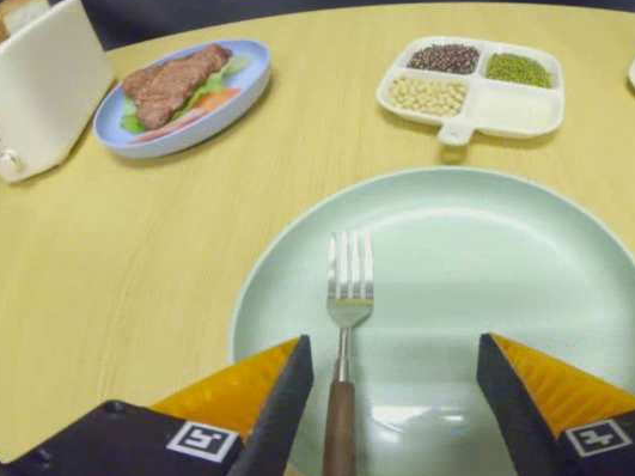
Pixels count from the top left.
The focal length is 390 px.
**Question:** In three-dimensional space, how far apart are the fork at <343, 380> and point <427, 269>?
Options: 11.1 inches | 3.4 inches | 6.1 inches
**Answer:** 3.4 inches

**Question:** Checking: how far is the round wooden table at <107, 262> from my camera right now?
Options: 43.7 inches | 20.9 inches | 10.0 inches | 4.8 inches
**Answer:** 10.0 inches

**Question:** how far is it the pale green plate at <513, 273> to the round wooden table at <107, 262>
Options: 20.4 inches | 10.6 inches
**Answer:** 10.6 inches

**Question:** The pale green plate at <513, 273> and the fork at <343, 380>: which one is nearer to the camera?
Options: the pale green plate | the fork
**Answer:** the fork

